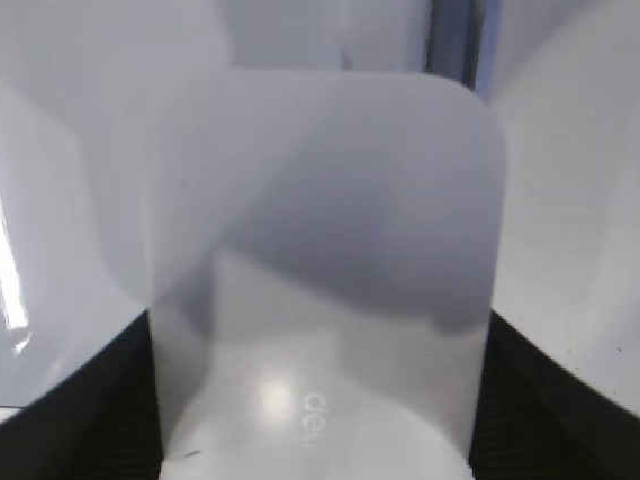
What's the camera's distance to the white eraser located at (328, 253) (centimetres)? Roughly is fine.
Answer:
9 cm
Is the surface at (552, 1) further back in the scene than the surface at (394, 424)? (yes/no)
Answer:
yes
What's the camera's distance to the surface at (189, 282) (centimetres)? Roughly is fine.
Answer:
9 cm
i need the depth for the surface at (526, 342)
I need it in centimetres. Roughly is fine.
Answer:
10 cm
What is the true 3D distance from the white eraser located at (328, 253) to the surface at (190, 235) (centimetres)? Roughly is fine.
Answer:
2 cm
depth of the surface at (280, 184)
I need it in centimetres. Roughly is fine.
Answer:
9 cm
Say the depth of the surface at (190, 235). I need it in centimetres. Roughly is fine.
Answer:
9 cm
